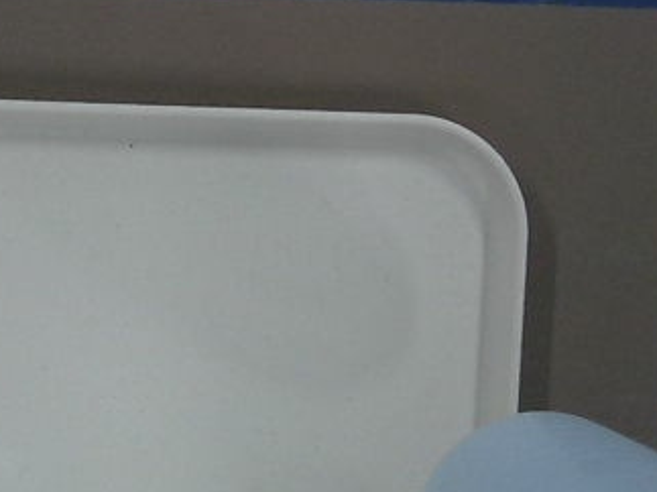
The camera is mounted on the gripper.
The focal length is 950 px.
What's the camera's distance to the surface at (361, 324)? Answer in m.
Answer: 0.287 m
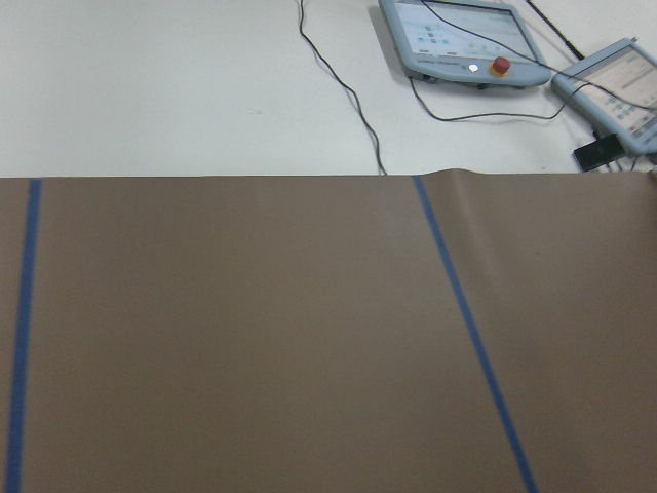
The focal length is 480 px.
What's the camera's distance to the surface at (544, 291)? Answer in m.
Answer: 0.524 m
